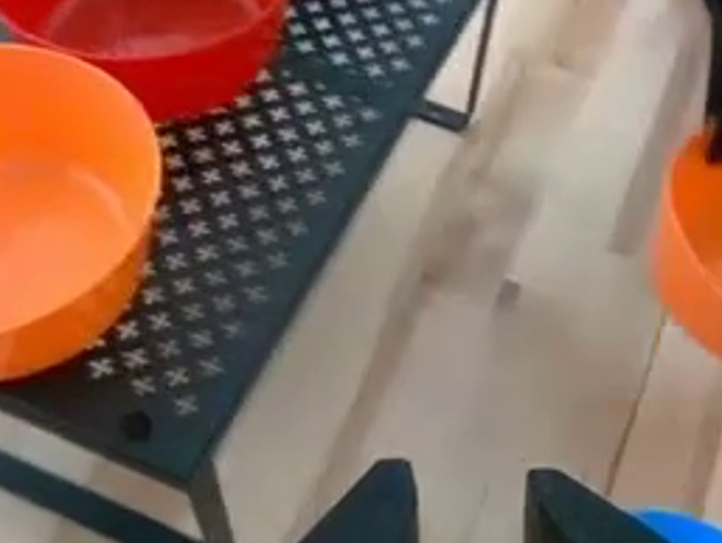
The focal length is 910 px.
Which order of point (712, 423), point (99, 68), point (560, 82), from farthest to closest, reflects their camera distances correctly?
point (560, 82) > point (712, 423) > point (99, 68)

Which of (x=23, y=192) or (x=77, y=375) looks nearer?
(x=77, y=375)

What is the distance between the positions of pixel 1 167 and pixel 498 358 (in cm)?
25.3

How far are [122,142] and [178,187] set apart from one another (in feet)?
0.118

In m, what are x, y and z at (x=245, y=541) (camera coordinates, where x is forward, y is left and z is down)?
(0.407, 0.052, 0.122)

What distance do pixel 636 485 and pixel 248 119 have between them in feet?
0.814

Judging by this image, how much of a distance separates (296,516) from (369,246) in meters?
0.159

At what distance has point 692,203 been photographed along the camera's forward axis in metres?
0.414

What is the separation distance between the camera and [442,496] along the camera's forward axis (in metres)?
0.423

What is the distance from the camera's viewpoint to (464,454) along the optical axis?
0.436 meters

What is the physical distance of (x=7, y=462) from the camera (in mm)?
423

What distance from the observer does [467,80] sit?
1.909ft

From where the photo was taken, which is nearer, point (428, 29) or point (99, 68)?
point (99, 68)

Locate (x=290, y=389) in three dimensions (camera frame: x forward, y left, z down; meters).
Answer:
(0.452, 0.035, 0.059)

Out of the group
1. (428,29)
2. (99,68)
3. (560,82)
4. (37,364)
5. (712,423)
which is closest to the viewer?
(37,364)

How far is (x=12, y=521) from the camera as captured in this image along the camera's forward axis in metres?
0.409

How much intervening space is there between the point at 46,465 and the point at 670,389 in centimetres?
31.0

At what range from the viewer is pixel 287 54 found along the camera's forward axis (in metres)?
0.391

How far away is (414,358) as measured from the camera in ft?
1.527

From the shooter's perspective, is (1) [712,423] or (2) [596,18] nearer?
(1) [712,423]

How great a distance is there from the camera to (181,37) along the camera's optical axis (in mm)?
392

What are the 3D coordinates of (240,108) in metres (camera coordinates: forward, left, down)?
(0.372, 0.048, -0.064)

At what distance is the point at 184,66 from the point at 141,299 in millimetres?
86
